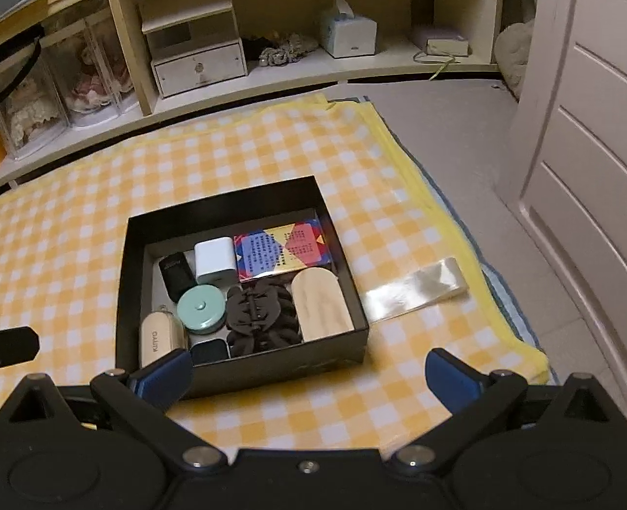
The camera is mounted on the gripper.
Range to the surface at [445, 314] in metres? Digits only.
0.315
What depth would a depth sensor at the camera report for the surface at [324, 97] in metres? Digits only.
0.536
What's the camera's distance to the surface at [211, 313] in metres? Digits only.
0.325
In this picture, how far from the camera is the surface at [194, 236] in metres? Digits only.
0.376
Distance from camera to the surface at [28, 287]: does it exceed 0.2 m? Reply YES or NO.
YES
